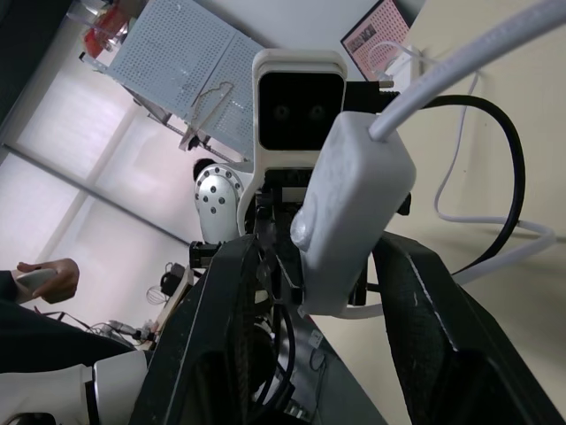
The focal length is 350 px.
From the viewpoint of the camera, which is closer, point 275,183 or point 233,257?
point 233,257

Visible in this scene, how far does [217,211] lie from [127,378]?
0.17 metres

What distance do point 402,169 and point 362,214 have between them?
1.2 centimetres

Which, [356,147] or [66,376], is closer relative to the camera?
[356,147]

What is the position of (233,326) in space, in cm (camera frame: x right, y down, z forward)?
(-0.8, 2.0, 6.2)

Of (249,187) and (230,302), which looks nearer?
(230,302)

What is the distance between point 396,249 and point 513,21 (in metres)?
0.05

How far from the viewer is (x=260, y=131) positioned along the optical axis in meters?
0.17

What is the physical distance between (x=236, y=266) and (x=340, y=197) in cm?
2.6

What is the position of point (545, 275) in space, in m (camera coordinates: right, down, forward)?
(0.168, 0.040, 0.215)

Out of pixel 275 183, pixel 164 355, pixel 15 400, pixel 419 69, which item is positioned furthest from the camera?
pixel 419 69

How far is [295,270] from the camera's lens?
93 mm

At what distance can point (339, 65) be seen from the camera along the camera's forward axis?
15.9 centimetres

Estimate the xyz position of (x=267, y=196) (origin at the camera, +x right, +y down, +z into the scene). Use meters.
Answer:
(-0.005, -0.008, 0.169)

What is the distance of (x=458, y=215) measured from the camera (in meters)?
0.33

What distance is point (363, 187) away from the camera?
0.07 metres

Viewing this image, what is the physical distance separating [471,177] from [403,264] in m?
0.31

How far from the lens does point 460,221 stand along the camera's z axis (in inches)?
12.55

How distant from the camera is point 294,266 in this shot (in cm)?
9.4

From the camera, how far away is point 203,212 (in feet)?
0.95

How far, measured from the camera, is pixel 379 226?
0.244 feet

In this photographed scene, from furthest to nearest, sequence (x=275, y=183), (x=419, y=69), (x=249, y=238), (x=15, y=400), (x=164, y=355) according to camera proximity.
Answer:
(x=419, y=69)
(x=15, y=400)
(x=275, y=183)
(x=249, y=238)
(x=164, y=355)
